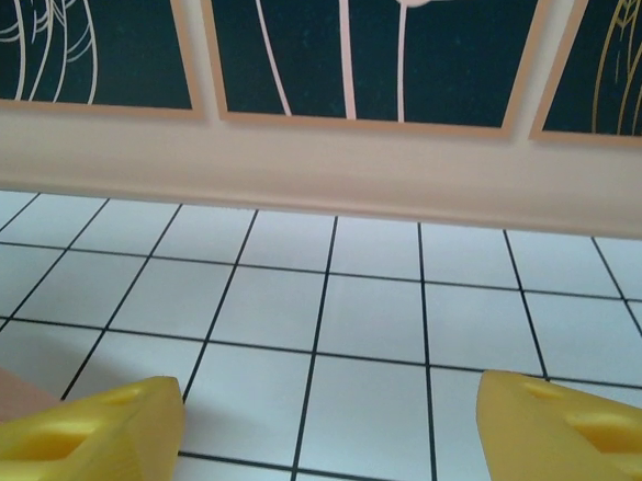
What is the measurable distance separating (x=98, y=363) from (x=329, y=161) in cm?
32.5

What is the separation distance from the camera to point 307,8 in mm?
418

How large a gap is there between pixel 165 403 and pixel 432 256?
0.424 metres

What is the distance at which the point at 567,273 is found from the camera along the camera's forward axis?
0.460 m

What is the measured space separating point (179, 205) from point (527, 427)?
53.1 centimetres

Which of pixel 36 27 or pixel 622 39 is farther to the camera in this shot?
pixel 36 27

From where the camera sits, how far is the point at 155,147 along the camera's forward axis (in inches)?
21.53

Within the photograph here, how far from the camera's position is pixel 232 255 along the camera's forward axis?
48.2cm

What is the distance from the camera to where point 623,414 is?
2.75 inches

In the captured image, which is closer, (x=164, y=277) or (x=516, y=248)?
(x=164, y=277)

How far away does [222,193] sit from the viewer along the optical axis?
0.573 m

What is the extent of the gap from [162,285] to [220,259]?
0.216 feet

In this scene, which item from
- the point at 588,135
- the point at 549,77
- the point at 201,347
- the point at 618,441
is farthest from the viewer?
the point at 588,135

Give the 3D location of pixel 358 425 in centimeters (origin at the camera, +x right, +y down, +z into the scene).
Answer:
(2.9, 14.5, 33.8)

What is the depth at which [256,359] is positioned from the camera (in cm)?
38.3

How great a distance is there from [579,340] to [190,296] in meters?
0.374

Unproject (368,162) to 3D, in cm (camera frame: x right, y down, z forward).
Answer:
(5.6, -9.3, 51.9)

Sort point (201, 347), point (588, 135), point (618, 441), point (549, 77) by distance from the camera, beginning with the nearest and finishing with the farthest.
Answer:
1. point (618, 441)
2. point (201, 347)
3. point (549, 77)
4. point (588, 135)

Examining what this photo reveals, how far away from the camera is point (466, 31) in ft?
1.351

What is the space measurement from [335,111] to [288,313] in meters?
0.229

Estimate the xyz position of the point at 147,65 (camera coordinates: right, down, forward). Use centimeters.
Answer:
(-19.3, -19.6, 47.8)

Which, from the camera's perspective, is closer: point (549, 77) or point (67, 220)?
point (549, 77)

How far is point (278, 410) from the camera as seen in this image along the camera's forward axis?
34.8 centimetres
